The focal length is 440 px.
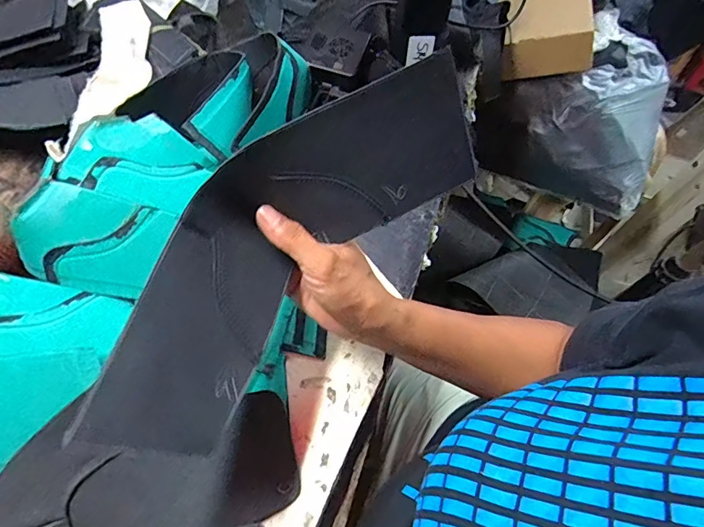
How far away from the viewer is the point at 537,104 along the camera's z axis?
83.0cm

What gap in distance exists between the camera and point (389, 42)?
21.50 inches

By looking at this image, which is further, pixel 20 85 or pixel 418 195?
pixel 20 85

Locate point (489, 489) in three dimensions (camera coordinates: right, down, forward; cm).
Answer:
(6.9, 11.4, 22.4)

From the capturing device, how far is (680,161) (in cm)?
146.2

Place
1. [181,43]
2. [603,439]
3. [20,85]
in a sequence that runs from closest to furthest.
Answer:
[603,439], [20,85], [181,43]

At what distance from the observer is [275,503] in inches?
13.17

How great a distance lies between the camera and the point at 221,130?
424 mm

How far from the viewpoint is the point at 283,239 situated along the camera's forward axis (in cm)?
30.3

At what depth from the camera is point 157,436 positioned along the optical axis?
236 mm

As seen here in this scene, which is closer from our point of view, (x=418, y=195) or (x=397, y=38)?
(x=418, y=195)

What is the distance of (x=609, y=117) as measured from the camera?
0.81 meters

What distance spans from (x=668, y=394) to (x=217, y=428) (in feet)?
0.77

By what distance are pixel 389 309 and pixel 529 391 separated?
0.11 m

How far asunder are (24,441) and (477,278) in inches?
28.02

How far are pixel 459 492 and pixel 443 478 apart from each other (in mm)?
13

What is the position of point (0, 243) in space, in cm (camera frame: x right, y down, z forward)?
(-30.1, -1.7, 37.9)

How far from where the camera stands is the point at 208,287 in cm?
27.9

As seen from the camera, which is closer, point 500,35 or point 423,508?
point 423,508

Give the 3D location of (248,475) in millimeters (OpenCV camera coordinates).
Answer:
(-79, 162, 339)

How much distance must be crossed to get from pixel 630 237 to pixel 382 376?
1048 millimetres

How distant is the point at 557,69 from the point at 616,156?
0.19 m

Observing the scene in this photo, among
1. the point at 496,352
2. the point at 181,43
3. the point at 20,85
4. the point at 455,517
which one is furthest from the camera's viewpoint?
the point at 181,43
